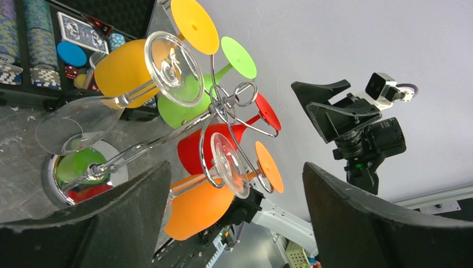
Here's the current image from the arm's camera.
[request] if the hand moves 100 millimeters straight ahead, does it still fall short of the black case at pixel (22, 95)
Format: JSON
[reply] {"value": true}
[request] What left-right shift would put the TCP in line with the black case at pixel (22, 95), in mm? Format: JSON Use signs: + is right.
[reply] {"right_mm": -330}
